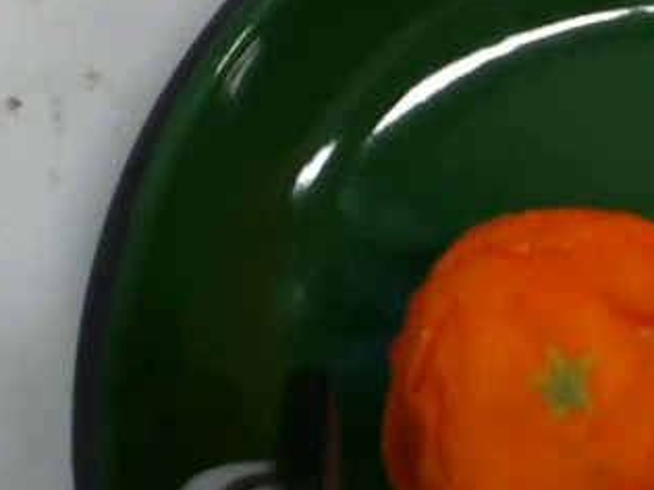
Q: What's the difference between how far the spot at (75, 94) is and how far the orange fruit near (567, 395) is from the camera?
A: around 3.3 inches
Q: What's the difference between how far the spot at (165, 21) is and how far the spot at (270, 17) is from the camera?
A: around 1.5 inches
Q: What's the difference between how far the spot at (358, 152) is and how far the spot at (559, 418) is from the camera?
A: around 2.6 inches
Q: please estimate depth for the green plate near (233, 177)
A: around 8.9 inches
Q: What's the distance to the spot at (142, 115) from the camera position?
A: around 10.0 inches
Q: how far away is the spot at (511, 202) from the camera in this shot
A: around 9.2 inches
